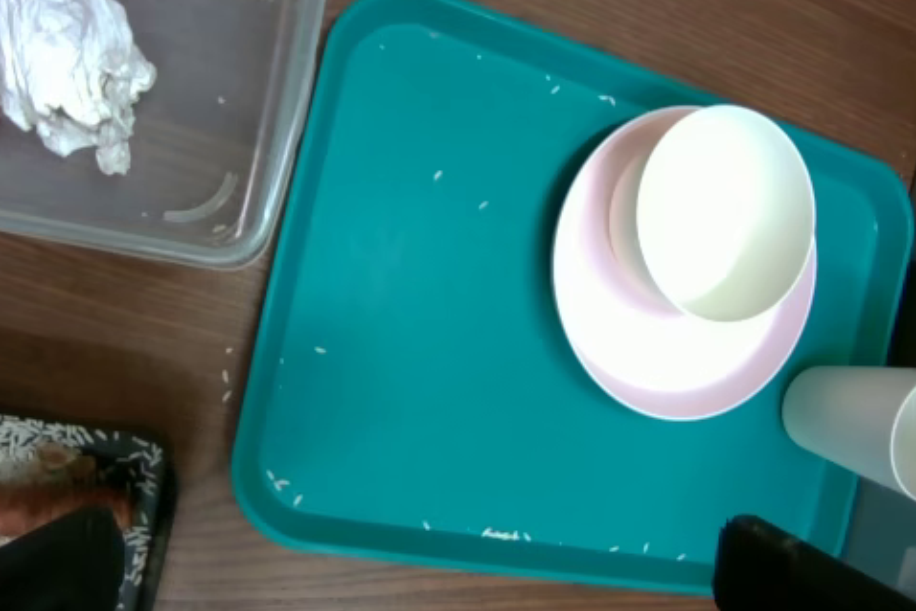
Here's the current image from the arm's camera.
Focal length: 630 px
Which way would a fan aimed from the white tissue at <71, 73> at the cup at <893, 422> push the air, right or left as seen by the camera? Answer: right
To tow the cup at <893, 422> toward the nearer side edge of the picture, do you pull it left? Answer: no
